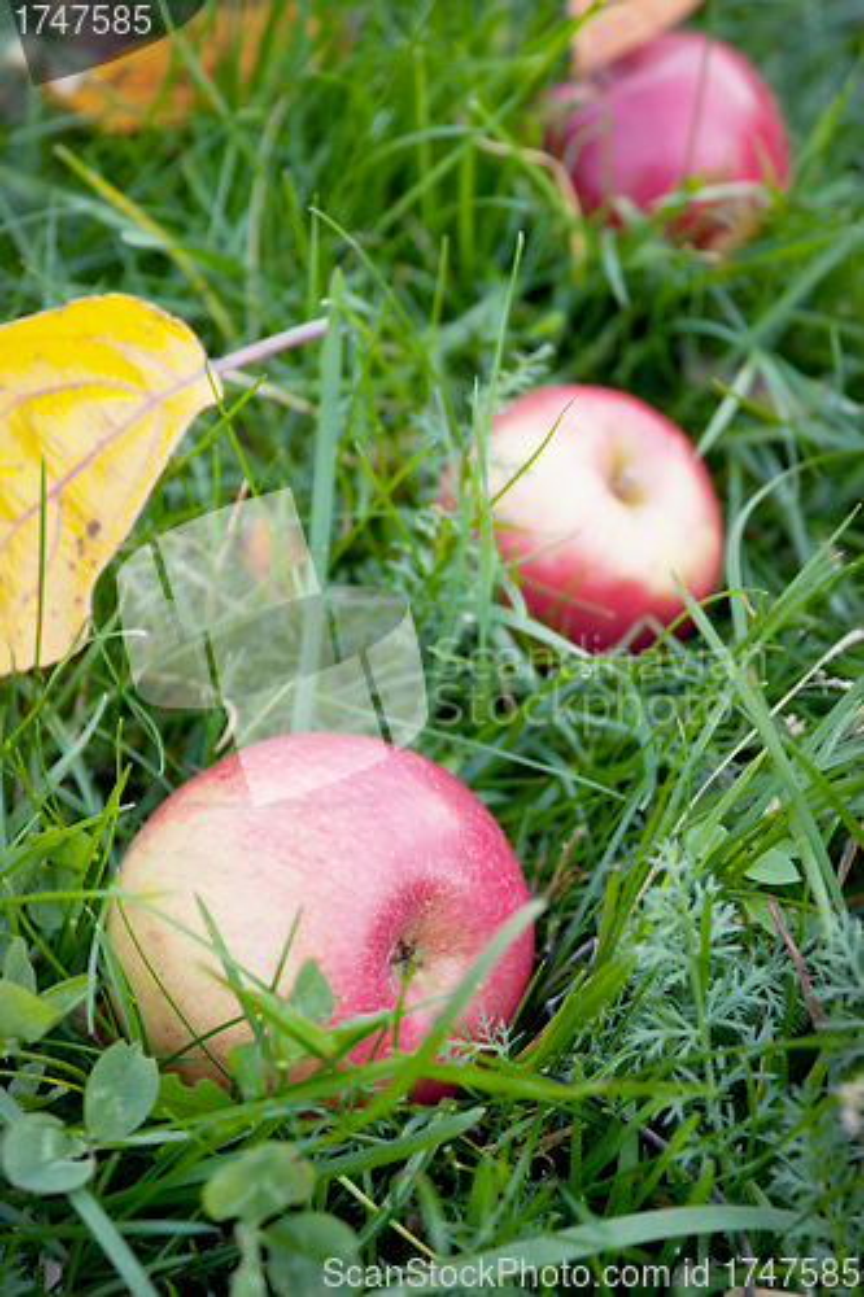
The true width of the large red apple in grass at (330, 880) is 7.4 cm.
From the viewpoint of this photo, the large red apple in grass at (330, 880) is 24.3 cm away.
